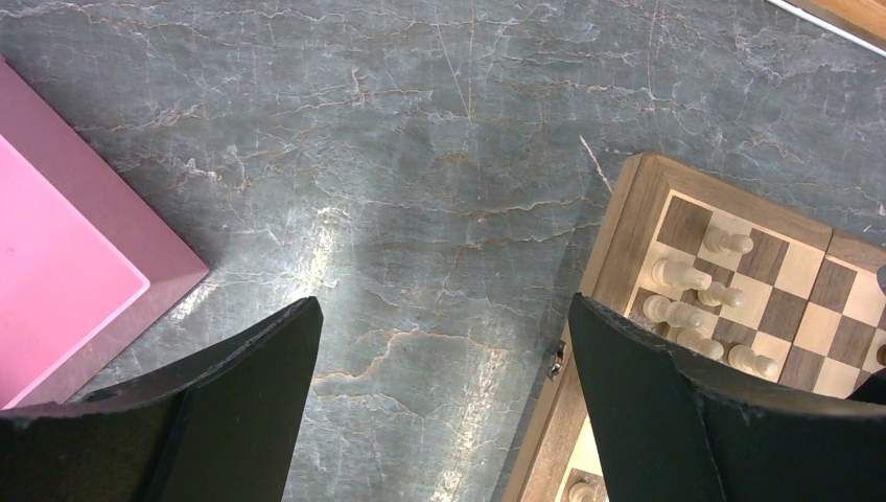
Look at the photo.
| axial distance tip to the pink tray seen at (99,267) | 3.1 in |
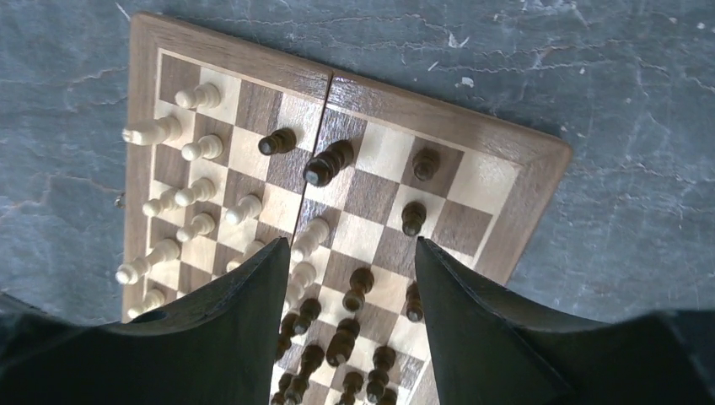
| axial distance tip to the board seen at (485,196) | 2.3 in |
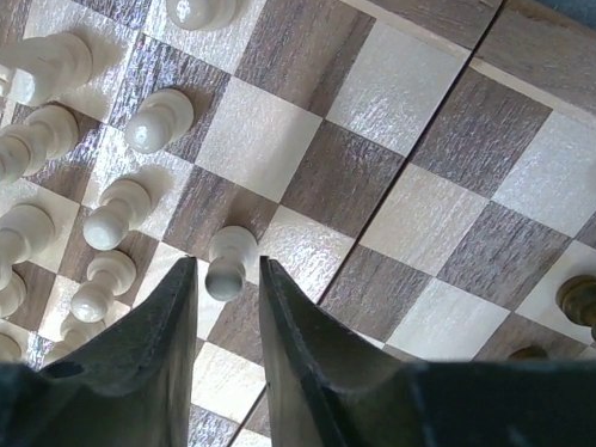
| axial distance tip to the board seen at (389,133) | 1.3 in |
